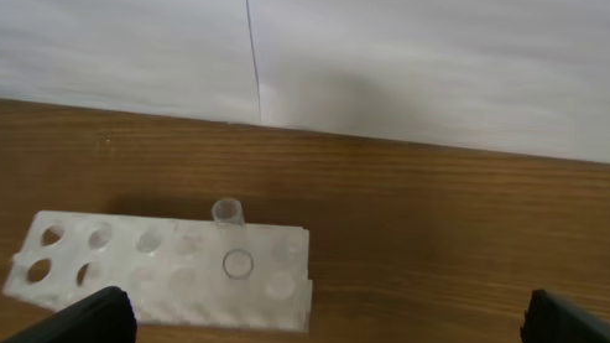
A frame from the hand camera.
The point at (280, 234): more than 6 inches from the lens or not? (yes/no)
Yes.
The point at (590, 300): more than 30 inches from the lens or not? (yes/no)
No.
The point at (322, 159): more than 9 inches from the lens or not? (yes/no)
Yes.
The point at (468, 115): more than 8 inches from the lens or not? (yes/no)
Yes.
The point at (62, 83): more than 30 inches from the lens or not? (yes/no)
No.
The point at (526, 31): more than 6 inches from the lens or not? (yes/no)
Yes.
